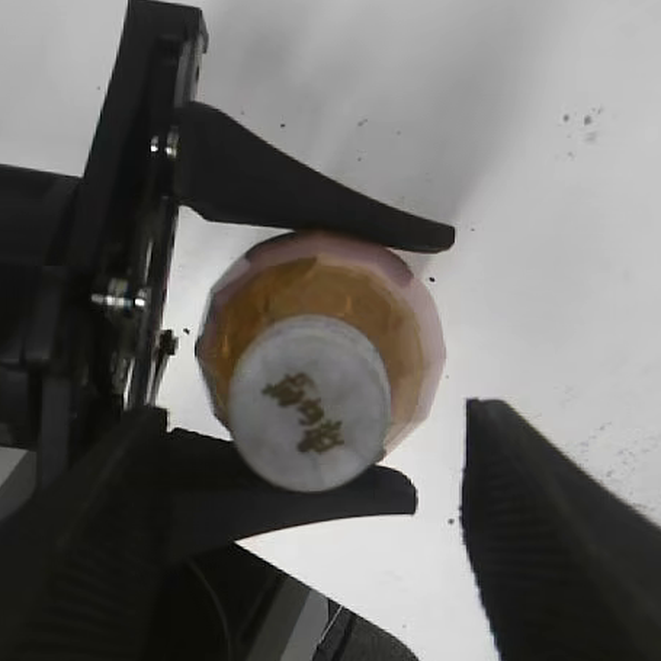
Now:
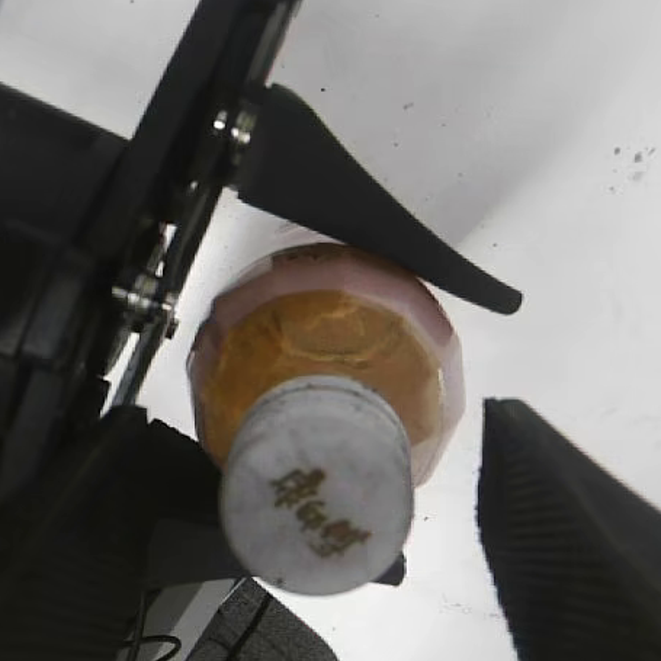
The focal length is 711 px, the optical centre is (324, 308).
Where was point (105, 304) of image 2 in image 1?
[92, 316]
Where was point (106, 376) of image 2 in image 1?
[117, 390]
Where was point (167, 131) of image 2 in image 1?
[116, 163]
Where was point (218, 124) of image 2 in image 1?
[153, 147]
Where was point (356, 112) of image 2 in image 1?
[318, 138]
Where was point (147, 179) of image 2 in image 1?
[105, 204]
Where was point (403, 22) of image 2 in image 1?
[341, 50]
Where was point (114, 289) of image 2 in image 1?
[92, 296]
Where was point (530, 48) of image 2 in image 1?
[461, 45]
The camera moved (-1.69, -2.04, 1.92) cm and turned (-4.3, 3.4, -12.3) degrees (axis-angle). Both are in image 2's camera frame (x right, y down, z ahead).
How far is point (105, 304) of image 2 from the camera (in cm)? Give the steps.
In image 1: (92, 316)
Lens distortion: small
Without the rotation = (92, 316) rotated by (4.3, -3.4, 12.3) degrees = (53, 207)
Parallax in y = 207 - 304 = -97 px
Pixels from centre = 207 - 308 = -101 px
Depth = (focal length × move down - pixels from centre × move ahead) / parallax = (711 × (-2.04) - (-101) × 1.92) / (-97) = (-1450.44 - (-193.92)) / (-97) = -1256.52 / (-97) = 13.0 cm
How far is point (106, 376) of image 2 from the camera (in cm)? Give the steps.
In image 1: (117, 390)
Lens distortion: small
Without the rotation = (117, 390) rotated by (4.3, -3.4, 12.3) degrees = (64, 287)
Parallax in y = 287 - 376 = -89 px
Pixels from centre = 287 - 308 = -21 px
Depth = (focal length × move down - pixels from centre × move ahead) / parallax = (711 × (-2.04) - (-21) × 1.92) / (-89) = (-1450.44 - (-40.32)) / (-89) = -1410.12 / (-89) = 15.8 cm
